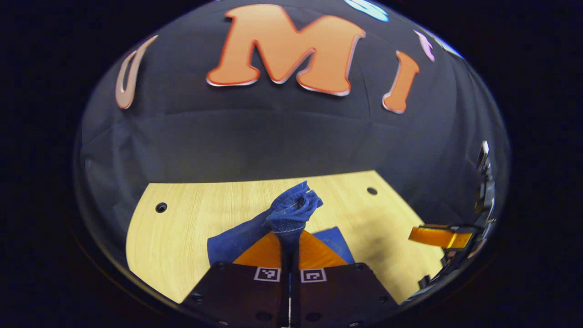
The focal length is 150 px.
### How much farther into the scene does the point at (371, 127) lie than the point at (300, 65)?
7.5 in

### The point at (179, 158) is how far from the camera?
14.2 in

### If you measured straight from the point at (179, 158) to the point at (314, 95) with a ruler, what would you get?
17.7 in

### Give me the range from the camera to the point at (275, 245).
4.2 in

### Give the depth of the point at (264, 64) relative to the camera.
9.1 in

### Find the distance between the point at (338, 121) and the camera.
15.7 in

